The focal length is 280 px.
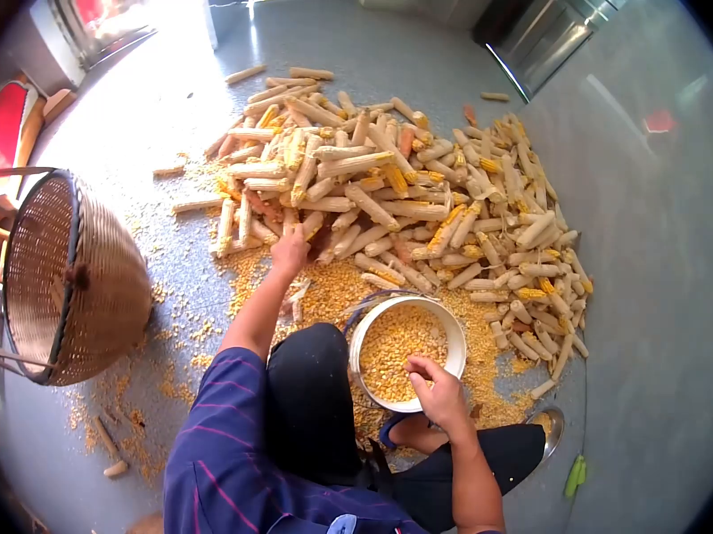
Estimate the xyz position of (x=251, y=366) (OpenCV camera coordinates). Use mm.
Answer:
(-134, 126, 315)

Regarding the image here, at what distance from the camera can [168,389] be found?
64.7 centimetres

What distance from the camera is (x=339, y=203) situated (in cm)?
70.2

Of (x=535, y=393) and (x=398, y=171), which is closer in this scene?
(x=398, y=171)

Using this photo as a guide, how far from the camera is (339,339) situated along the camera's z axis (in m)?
0.39

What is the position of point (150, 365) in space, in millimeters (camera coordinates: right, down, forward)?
(-658, 312, 648)

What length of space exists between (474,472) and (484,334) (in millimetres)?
597

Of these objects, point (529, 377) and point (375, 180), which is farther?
point (529, 377)

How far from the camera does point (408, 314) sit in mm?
617

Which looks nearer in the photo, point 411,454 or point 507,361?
point 411,454

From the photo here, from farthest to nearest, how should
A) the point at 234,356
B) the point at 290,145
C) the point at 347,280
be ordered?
the point at 347,280, the point at 290,145, the point at 234,356

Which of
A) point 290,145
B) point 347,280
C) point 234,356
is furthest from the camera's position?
point 347,280

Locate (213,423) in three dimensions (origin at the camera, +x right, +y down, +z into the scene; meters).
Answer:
(-0.137, 0.149, 0.203)

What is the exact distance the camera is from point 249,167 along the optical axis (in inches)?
27.26

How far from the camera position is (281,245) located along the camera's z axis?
2.064 feet

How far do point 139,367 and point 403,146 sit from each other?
107.5 cm

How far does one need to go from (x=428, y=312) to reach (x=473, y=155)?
1.856 feet

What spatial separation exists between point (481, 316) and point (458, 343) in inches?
12.13

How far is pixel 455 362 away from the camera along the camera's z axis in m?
0.59

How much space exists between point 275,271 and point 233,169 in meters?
0.39

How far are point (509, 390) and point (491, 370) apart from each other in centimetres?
14.0

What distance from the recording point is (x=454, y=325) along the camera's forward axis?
1.945ft

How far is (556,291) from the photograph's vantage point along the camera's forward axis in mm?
732
